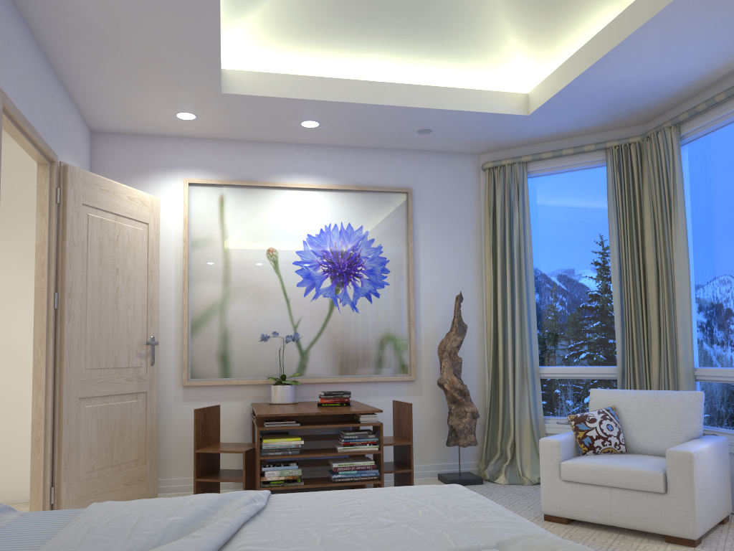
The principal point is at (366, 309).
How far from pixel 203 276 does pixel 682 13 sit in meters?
3.25

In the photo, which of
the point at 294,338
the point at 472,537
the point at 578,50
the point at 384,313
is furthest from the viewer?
the point at 384,313

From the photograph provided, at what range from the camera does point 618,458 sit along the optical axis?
3.38m

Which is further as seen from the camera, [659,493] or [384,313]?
[384,313]

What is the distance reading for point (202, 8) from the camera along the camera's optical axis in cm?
287

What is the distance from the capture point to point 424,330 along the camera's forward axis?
4.83 metres

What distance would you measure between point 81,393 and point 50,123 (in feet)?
4.85

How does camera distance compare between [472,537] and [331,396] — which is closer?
[472,537]

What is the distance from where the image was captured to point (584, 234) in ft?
15.3

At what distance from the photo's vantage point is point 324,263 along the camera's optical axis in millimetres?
4688

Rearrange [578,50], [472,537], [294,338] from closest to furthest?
[472,537]
[578,50]
[294,338]

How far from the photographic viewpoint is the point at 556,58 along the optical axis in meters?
3.97

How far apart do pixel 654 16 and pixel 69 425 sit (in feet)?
11.9

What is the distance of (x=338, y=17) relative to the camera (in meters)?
3.76

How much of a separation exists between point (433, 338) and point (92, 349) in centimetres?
240

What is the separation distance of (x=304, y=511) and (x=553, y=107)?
3.33 m

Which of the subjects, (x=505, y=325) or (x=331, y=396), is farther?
(x=505, y=325)

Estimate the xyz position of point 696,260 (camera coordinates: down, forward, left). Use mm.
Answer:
(-315, 4043, -2098)

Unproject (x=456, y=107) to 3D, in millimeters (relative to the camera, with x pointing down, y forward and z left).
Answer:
(-1305, 4111, -578)

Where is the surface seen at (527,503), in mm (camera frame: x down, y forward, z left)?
(1198, 3930, -992)

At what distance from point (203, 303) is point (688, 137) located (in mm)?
3401

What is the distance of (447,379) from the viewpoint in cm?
458

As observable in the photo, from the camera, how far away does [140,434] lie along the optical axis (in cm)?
405
